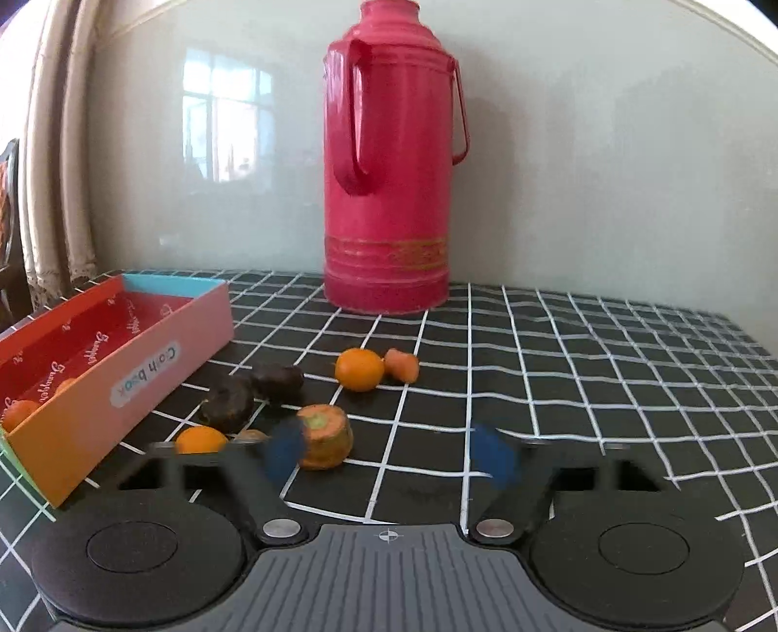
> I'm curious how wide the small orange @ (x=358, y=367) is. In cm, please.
I'd say 3.3 centimetres.
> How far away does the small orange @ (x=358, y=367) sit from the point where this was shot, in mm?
About 244 millimetres from the camera.
